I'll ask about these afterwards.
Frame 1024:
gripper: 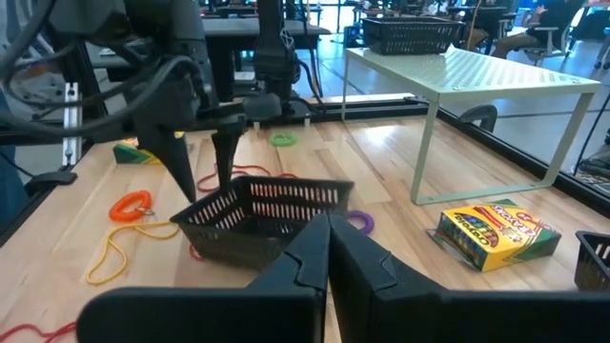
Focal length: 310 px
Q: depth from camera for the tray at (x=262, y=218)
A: Around 383mm
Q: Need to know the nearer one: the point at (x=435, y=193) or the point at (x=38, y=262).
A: The point at (x=38, y=262)
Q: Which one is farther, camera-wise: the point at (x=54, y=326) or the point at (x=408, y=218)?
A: The point at (x=408, y=218)
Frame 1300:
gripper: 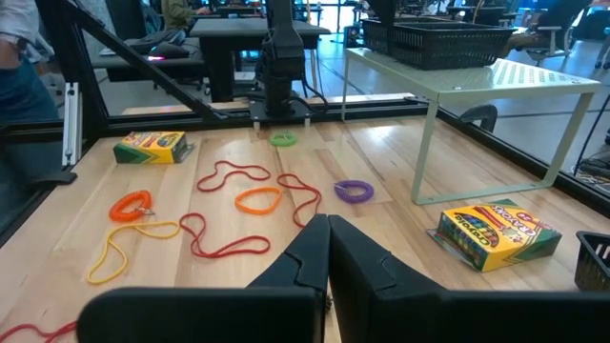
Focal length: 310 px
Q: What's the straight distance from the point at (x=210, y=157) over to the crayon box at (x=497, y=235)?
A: Around 428mm
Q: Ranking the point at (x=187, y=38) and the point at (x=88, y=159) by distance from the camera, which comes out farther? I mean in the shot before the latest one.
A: The point at (x=88, y=159)
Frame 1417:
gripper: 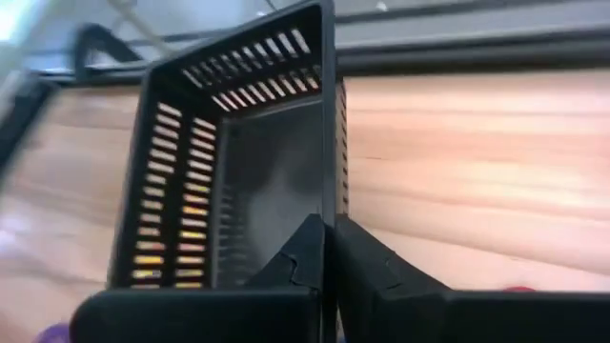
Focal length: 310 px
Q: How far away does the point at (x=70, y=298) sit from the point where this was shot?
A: Around 299mm
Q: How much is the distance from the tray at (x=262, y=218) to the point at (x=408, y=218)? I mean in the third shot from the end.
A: Around 183mm
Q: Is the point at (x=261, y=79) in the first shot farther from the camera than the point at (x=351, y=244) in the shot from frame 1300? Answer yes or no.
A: Yes
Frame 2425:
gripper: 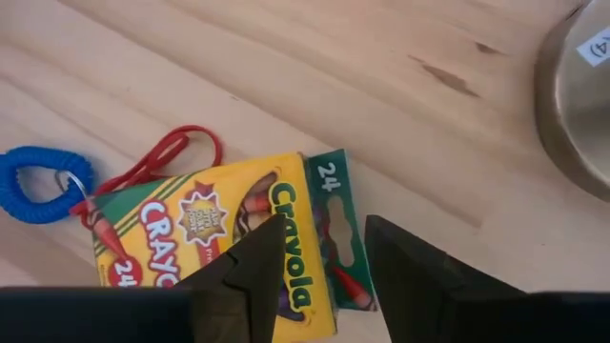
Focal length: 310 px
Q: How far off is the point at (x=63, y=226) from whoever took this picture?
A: Around 172mm
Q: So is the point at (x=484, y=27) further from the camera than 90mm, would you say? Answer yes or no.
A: Yes
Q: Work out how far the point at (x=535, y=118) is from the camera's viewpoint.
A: Around 130mm
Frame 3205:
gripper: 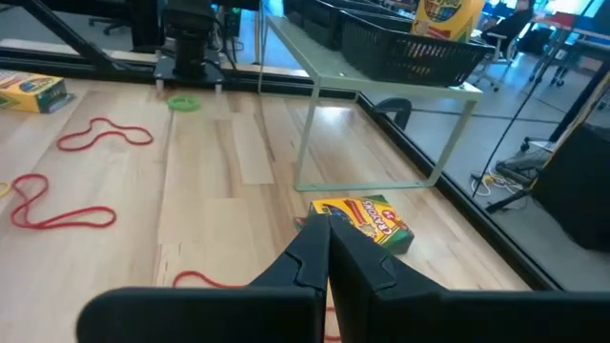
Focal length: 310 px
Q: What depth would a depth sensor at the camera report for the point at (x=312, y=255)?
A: Around 73mm
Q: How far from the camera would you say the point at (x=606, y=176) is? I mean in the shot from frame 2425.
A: Around 110mm
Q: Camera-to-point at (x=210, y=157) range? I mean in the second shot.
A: Around 530mm
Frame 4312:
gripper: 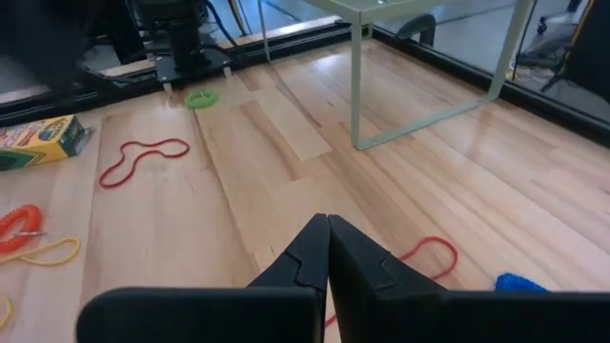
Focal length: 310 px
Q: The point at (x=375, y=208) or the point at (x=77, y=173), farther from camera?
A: The point at (x=77, y=173)
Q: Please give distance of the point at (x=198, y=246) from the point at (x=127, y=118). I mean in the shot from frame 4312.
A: Around 307mm
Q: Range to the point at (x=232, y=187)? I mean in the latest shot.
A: Around 339mm
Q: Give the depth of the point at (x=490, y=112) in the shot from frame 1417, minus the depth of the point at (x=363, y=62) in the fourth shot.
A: 74mm
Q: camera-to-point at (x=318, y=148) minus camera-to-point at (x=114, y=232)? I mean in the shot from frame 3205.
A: Around 211mm
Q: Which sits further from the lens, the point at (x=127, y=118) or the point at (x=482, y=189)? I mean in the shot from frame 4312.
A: The point at (x=127, y=118)
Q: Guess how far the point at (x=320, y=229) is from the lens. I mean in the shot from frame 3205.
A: Around 90mm
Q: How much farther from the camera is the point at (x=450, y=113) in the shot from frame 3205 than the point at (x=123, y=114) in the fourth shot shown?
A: 3256mm
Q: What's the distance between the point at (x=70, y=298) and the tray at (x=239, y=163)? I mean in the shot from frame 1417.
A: Around 257mm
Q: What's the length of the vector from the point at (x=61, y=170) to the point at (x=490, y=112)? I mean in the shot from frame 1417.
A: Around 478mm
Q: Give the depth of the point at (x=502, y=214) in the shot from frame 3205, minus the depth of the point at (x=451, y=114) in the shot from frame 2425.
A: 1799mm
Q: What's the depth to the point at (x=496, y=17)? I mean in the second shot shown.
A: Around 3991mm
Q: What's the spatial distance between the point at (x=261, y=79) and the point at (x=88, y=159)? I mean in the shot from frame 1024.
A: Around 342mm
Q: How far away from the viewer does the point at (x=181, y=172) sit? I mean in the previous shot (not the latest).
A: Around 392mm
